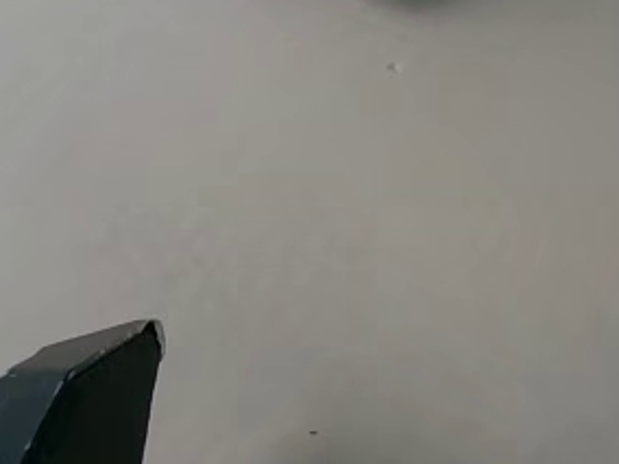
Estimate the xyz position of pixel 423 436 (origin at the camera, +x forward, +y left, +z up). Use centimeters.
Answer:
(11.7, -1.6, -2.9)

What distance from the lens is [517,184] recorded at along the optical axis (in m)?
0.141

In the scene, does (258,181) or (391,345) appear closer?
(391,345)

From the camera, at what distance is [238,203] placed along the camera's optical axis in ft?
0.479

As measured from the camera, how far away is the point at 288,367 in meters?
0.126

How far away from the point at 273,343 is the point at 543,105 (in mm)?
64

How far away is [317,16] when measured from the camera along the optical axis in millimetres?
169

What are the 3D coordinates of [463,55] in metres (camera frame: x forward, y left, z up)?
(0.159, -0.028, 0.032)

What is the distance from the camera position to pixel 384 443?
0.117 metres

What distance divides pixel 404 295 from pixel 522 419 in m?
0.027

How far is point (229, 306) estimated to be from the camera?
0.134 m

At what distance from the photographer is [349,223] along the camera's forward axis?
0.141m

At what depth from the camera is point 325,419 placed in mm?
120

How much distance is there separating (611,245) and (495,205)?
20mm

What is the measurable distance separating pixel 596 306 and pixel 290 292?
46 mm

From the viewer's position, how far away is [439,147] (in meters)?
0.148

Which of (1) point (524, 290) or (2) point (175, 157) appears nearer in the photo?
(1) point (524, 290)

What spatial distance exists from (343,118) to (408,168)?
0.054ft

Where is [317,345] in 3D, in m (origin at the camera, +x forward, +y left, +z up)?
(0.128, -0.001, -0.017)

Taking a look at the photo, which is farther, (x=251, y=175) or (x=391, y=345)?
(x=251, y=175)

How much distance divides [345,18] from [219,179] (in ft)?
0.141
